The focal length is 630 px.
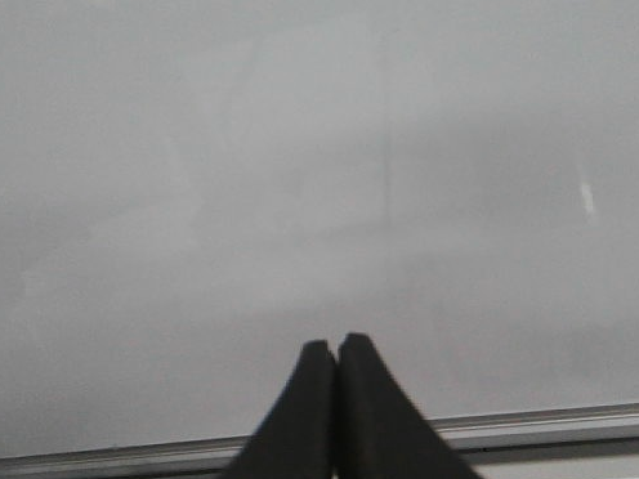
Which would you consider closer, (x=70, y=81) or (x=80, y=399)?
(x=70, y=81)

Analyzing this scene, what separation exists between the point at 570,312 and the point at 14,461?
0.30m

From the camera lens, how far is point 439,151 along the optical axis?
242 millimetres

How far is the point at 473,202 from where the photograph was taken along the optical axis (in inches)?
9.87

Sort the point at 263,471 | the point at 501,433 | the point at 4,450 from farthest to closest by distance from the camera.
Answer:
the point at 4,450, the point at 501,433, the point at 263,471

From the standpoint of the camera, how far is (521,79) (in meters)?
0.22

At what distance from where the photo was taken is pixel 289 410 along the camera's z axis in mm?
88

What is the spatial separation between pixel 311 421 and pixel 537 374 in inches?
9.95

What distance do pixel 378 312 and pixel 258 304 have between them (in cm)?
5.6

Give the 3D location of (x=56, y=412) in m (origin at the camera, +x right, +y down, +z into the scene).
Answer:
(-0.149, 0.098, 0.371)

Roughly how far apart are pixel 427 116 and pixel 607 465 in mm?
194

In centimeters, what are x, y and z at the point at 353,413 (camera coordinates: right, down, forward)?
(0.5, 2.4, 8.8)

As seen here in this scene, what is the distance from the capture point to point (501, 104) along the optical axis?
22.9 cm

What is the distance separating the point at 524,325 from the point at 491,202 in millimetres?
71

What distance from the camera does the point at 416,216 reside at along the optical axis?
0.845 ft

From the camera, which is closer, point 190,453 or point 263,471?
point 263,471

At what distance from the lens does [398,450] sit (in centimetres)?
7.8

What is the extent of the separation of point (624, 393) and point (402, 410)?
0.880 feet

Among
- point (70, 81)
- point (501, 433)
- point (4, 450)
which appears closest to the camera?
point (70, 81)

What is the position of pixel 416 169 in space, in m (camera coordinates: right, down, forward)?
(0.039, -0.028, 0.247)

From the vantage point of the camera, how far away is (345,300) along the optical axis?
29.0 centimetres

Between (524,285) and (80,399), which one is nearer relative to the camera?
(524,285)

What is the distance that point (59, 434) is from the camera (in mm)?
380
